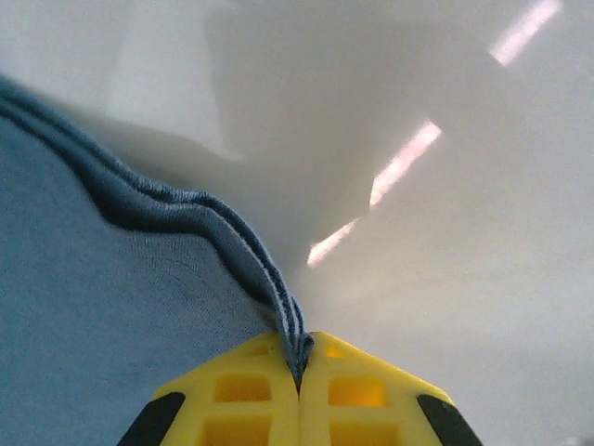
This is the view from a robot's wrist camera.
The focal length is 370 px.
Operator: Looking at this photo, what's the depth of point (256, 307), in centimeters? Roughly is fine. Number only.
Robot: 11
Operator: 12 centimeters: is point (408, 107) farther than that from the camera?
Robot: No.
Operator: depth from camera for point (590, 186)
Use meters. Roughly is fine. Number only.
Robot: 0.08
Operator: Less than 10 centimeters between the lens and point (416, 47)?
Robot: Yes.
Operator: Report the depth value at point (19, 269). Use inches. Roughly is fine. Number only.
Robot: 4
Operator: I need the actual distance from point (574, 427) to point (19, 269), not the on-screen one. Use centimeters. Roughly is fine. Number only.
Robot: 23
